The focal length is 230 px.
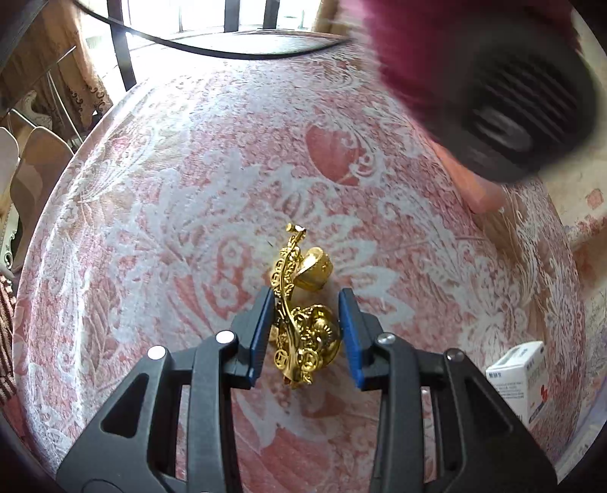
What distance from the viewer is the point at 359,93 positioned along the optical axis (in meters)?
0.24

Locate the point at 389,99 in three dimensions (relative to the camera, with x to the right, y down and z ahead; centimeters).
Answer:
(10.4, -17.4, 24.7)

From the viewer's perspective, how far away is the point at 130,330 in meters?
0.10

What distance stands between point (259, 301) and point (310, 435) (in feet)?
0.26

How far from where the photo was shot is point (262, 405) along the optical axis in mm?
94

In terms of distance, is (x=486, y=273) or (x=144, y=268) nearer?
(x=144, y=268)

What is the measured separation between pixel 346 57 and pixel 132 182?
361 mm

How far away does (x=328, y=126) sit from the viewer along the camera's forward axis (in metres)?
0.20

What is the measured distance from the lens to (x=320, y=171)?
170mm

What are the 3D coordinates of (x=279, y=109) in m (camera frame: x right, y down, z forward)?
(-0.027, -0.121, 0.200)

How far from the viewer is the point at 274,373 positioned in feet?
0.34

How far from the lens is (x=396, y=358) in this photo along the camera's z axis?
0.207 feet

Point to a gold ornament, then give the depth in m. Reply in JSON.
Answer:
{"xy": [303, 314], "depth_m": 0.105}

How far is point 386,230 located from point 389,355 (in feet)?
0.34

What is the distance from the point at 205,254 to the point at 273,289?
0.05 m

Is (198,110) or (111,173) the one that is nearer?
(111,173)

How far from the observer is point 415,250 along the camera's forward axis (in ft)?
0.50
